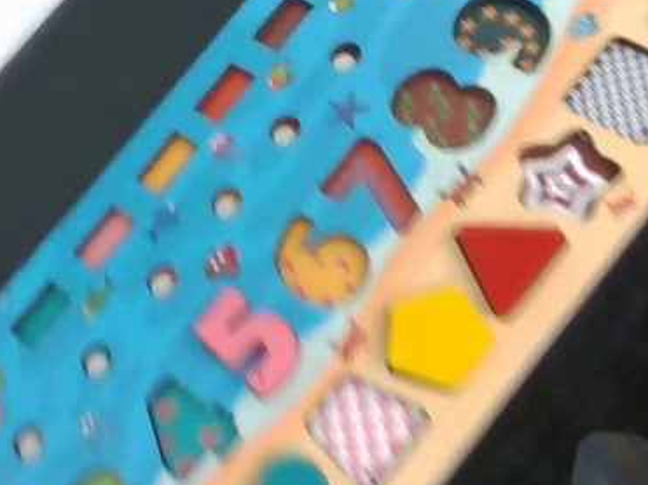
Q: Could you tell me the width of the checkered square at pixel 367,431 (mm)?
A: 33 mm
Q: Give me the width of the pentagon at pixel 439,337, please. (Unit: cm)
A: 3.4 cm
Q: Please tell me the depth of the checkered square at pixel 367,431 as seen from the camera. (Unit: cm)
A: 35.8 cm
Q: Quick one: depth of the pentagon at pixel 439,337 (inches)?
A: 14.1 in
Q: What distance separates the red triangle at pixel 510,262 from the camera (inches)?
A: 14.3 in
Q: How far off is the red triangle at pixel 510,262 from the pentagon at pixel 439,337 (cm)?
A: 3.6 cm
